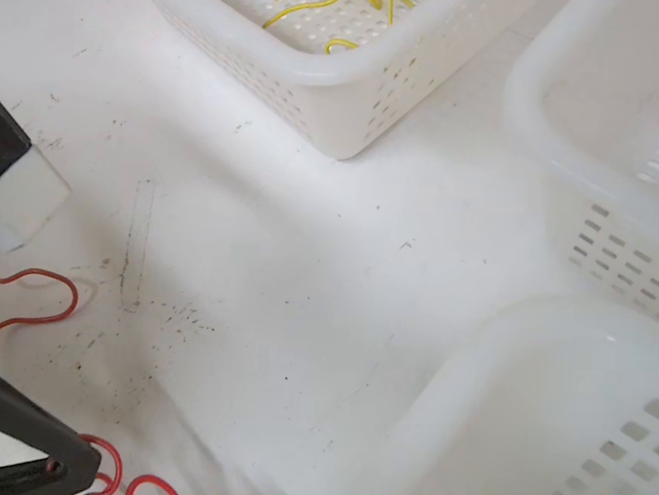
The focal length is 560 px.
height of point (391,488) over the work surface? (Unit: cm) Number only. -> 10.5
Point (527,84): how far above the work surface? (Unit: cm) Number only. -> 10.6
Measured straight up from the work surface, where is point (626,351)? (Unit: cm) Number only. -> 10.2
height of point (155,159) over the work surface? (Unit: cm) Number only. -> 0.0
